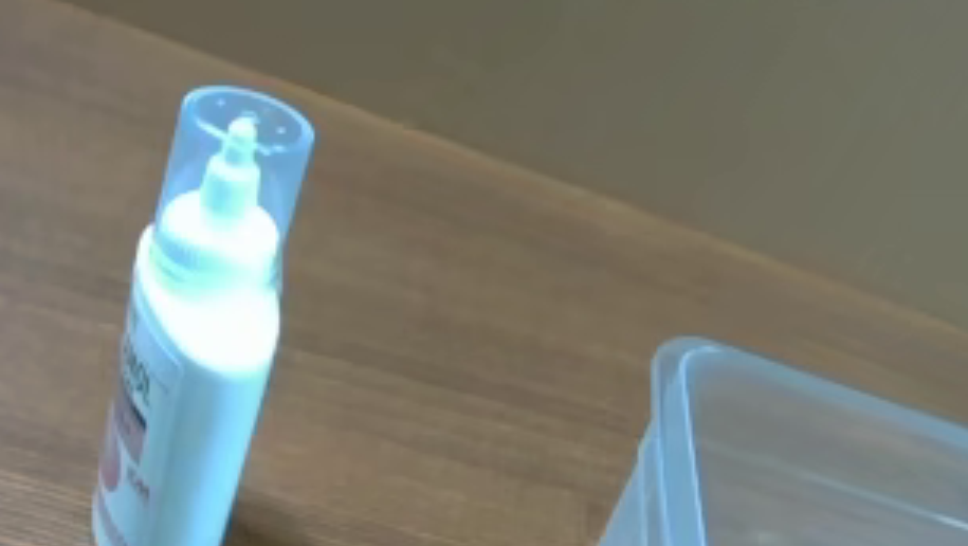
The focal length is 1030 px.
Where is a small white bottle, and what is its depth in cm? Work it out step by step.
Location: (201, 338)
Endpoints: (125, 337), (272, 363)
Apparent size = √((272 − 125)² + (363 − 337)²) = 149 px
Real size ≈ 3.4 cm
Distance = focal length × real size / apparent size = 1030 × 3.4 / 149 = 23.5 cm
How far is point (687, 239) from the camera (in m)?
0.63
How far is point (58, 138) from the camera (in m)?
0.45
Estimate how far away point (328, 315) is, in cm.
42.5
